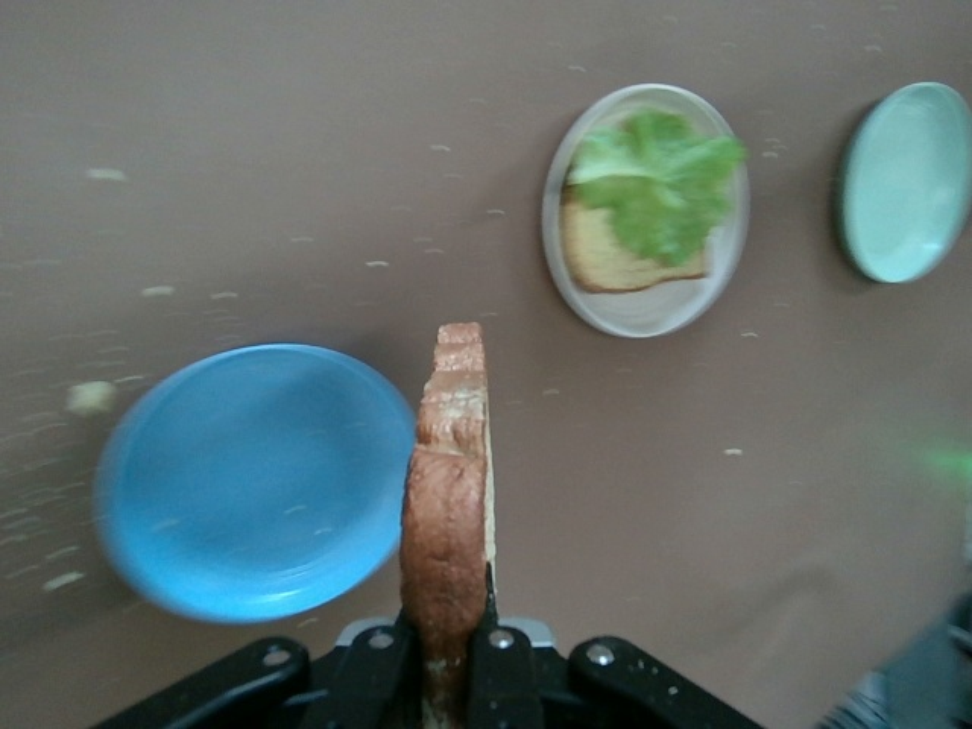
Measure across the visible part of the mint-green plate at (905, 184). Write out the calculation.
True size ≈ 19.3 cm
Opposite edges: (903, 87), (903, 281)
Size in the image = 281 - 87 = 194 px
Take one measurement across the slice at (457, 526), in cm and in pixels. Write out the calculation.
True size ≈ 1.7 cm
Opposite edges: (403, 526), (489, 526)
Size in the image = 489 - 403 = 86 px
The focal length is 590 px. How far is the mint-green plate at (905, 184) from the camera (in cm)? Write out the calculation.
Depth = focal length · true size / size in the image = 590 · 19.3 / 194 = 58.7 cm
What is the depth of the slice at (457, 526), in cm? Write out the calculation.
Depth = focal length · true size / size in the image = 590 · 1.7 / 86 = 11.7 cm
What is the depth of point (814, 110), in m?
0.55
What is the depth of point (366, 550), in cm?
44.5
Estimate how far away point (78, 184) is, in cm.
33.2
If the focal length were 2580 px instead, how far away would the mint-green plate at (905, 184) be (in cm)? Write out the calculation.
Depth = focal length · true size / size in the image = 2580 · 19.3 / 194 = 256.7 cm
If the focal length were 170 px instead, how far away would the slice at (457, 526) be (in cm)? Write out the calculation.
Depth = focal length · true size / size in the image = 170 · 1.7 / 86 = 3.4 cm
